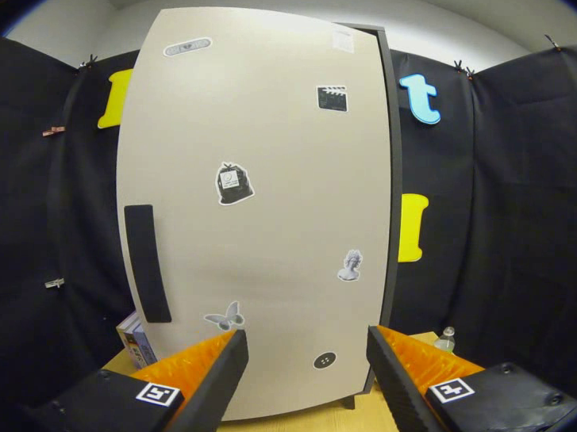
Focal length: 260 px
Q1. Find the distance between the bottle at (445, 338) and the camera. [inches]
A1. I'd estimate 21.8 inches.

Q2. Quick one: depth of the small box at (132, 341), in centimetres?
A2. That's 48.9 centimetres.

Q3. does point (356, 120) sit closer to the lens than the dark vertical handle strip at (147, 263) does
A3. no

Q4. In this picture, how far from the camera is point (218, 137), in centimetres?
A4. Depth: 29.1 centimetres.

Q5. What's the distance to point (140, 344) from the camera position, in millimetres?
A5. Estimated at 489 millimetres.

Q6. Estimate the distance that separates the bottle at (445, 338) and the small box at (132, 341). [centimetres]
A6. Best guess: 83.5 centimetres.

